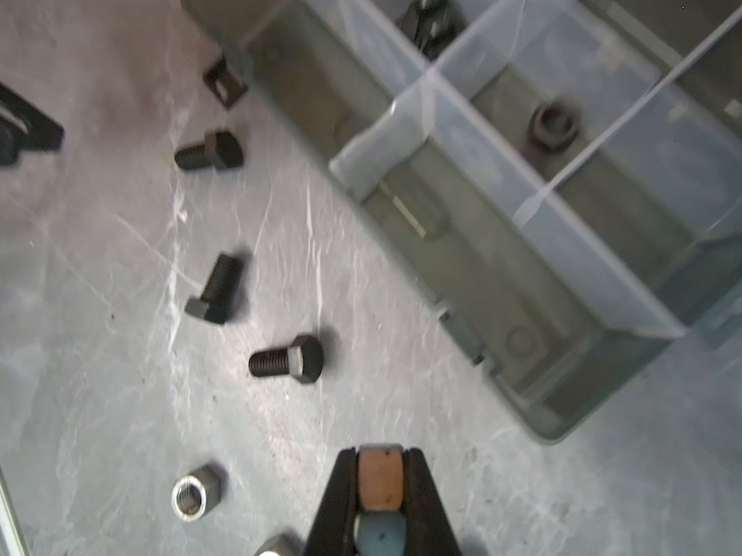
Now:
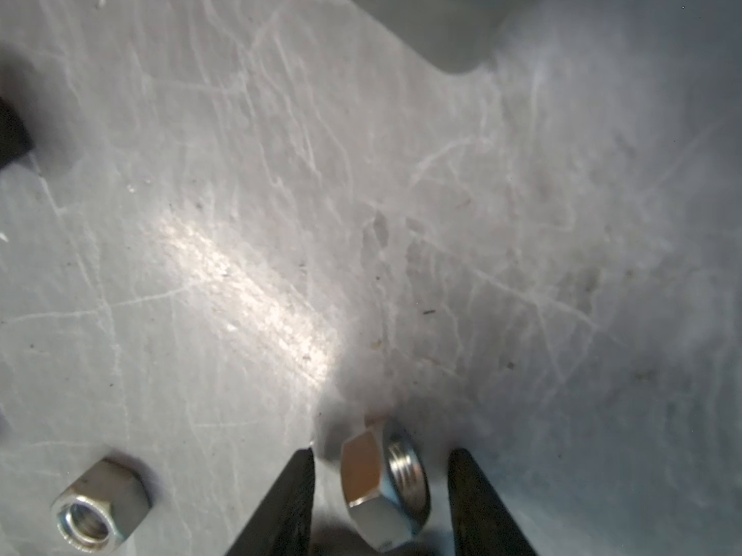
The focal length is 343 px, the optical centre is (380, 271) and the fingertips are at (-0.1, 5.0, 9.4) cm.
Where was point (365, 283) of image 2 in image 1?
[460, 477]
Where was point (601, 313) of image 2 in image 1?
[570, 526]
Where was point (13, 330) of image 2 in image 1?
[267, 444]
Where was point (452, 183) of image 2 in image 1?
[509, 444]
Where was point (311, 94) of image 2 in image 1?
[457, 388]
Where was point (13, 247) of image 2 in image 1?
[290, 404]
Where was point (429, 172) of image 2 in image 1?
[499, 436]
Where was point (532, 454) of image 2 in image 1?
out of view
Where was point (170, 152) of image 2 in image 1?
[387, 390]
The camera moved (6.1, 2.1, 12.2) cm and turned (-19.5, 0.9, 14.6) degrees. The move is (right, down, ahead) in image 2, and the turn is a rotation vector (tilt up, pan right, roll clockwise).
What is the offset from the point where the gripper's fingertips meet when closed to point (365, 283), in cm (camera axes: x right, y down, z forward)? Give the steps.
Match in image 1: (460, 477)
Lens distortion: small
Without the rotation = (460, 477) rotated by (19.5, -0.9, -14.6) degrees = (475, 320)
Disparity in x = 475 - 365 = 110 px
Pixels from centre = 475 - 380 = 95 px
Depth = (focal length * move right - pixels from centre * move ahead) / disparity = (343 * 6.1 - 95 * 12.2) / 110 = (2092.3 - 1159) / 110 = 933.3 / 110 = 8.5 cm
Right of the camera = (x - centre x) * depth / focal length = (365 - 380) * 8.5 / 343 = -0.4 cm
Down from the camera = (y - centre y) * depth / focal length = (283 - 271) * 8.5 / 343 = 0.3 cm
From the fingertips = (right, down, depth) - fingertips = (-0.4, 0.3, 8.5) - (-0.1, 5.0, 9.4) = (-0.3, -4.7, -0.9) cm
Would closing now pinch that exact spot? no
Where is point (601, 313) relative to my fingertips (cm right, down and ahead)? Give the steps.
Match in image 1: (570, 526)
Lens distortion: small, but non-square pixels can throw off triangulation
Estimated depth ~ 8.2 cm
Right of the camera = (x - centre x) * depth / focal length = (601 - 380) * 8.2 / 343 = 5.3 cm
Down from the camera = (y - centre y) * depth / focal length = (313 - 271) * 8.2 / 343 = 1.0 cm
From the fingertips = (right, down, depth) - fingertips = (5.3, 1.0, 8.2) - (-0.1, 5.0, 9.4) = (5.4, -4.0, -1.2) cm
Would closing now pinch that exact spot? no
